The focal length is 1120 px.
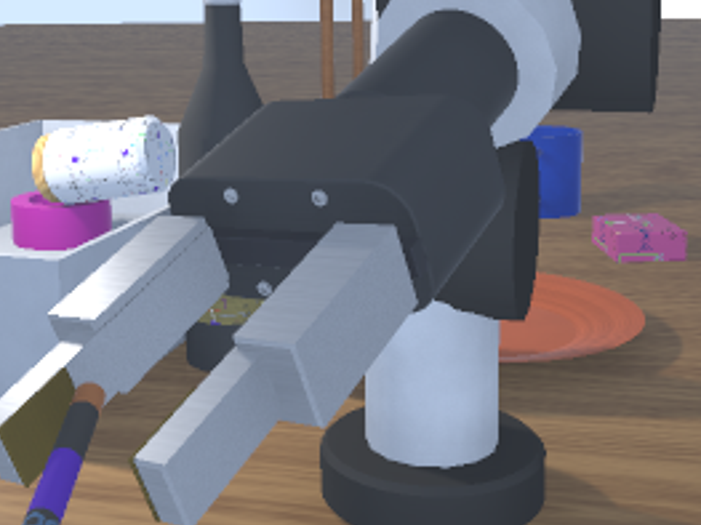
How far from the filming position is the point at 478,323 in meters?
0.63

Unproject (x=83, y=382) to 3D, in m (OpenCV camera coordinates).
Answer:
(-0.075, 0.034, 0.315)

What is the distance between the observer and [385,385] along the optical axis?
646 millimetres

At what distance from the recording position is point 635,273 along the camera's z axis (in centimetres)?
114.4

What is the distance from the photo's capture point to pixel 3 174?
1342 mm

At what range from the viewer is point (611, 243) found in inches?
46.98

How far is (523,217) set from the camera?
0.61 meters

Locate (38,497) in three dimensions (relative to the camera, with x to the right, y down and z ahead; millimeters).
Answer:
(-75, 56, 271)

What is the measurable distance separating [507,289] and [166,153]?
0.69 m

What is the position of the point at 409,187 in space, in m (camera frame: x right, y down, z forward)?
(0.017, -0.022, 0.324)

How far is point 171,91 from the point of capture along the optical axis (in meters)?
2.71

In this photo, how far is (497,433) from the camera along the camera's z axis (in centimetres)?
67.5

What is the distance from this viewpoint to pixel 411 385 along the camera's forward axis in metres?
0.64
